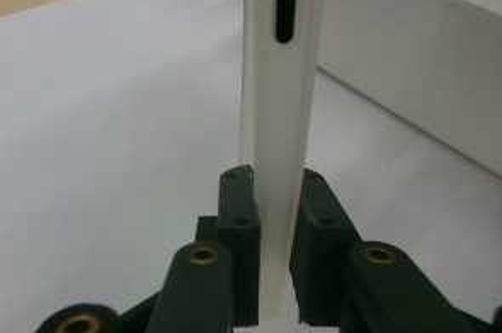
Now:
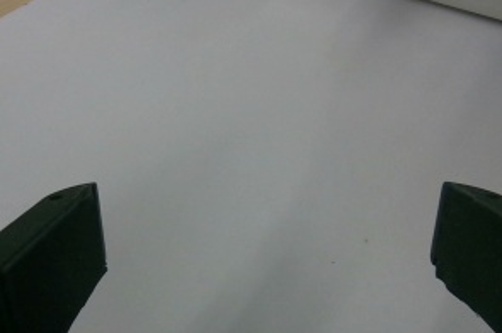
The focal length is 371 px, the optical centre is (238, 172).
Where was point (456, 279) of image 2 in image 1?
on the gripper
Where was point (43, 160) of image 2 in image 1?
out of view
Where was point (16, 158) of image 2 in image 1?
out of view
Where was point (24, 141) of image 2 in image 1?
out of view
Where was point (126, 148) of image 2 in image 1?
[0, 250]
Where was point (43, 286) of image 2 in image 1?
on the gripper
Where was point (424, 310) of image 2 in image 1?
out of view
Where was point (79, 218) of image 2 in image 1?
on the gripper
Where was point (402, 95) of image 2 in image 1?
hidden
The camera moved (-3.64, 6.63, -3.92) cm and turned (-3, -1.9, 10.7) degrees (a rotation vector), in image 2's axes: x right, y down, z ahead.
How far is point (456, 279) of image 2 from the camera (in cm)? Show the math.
Same point in image 1: it moves with the camera, so can't triangulate
Estimated depth ≈ 9.0 cm
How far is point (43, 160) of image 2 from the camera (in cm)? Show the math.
Same point in image 1: out of view, so can't triangulate
Estimated depth ≈ 22.8 cm
